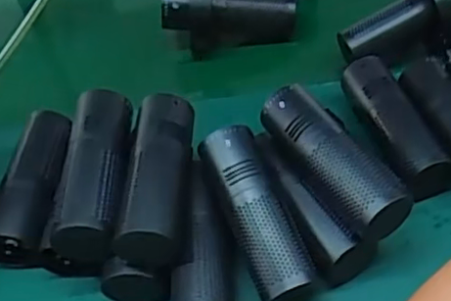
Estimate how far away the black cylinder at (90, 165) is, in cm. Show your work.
Edge pixels: (109, 90), (76, 260)
True span ≈ 15.6 cm
Span in pixels = √((109 − 76)² + (260 − 90)²) = 173 px
Focal length ≈ 640 px
Distance from the camera = focal length × true span ÷ span in pixels = 640 × 15.6 ÷ 173 = 57.7 cm
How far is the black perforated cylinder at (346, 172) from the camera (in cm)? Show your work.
Edge pixels: (270, 96), (398, 227)
True span ≈ 16.6 cm
Span in pixels = √((398 − 270)² + (227 − 96)²) = 183 px
Distance from the camera = focal length × true span ÷ span in pixels = 640 × 16.6 ÷ 183 = 58.1 cm
